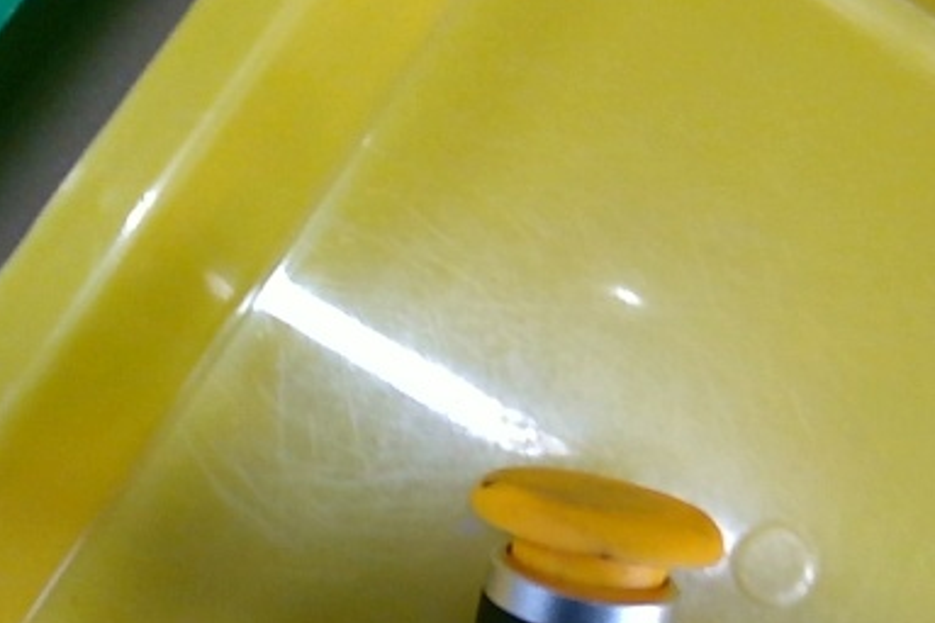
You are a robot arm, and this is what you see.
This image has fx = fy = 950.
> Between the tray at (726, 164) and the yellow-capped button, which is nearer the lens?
The yellow-capped button.
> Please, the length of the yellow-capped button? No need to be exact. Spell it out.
Four centimetres.
